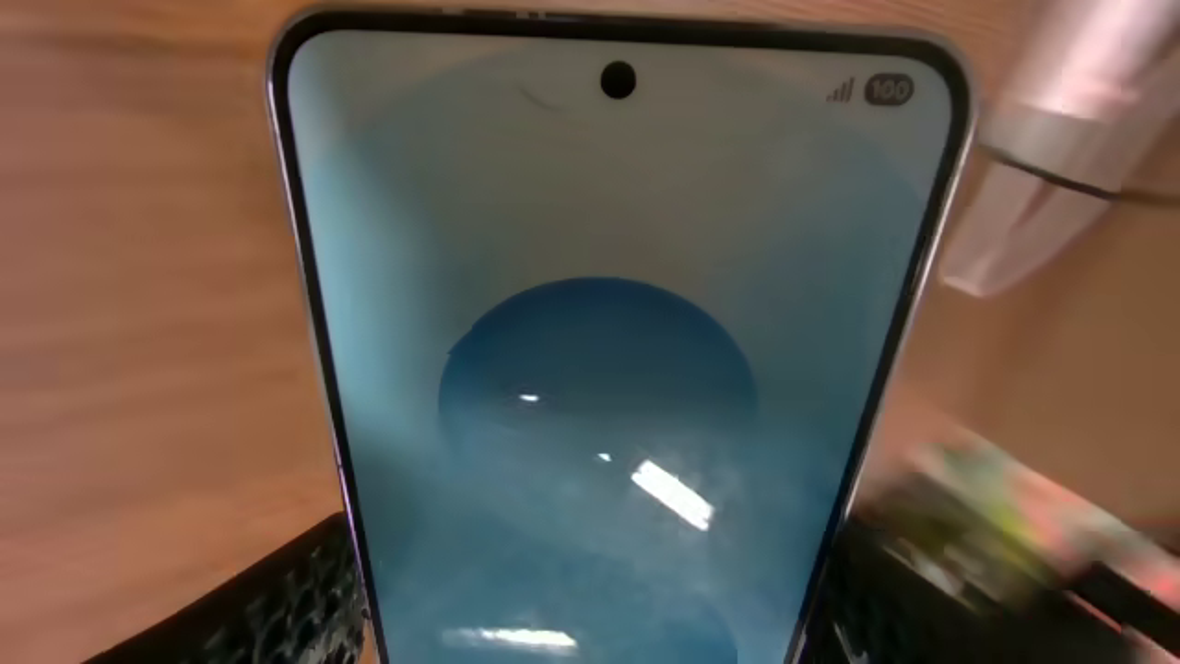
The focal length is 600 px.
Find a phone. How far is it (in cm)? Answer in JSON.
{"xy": [620, 201], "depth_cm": 6.6}
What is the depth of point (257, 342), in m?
0.163
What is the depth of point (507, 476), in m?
0.082
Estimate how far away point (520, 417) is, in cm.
7.8
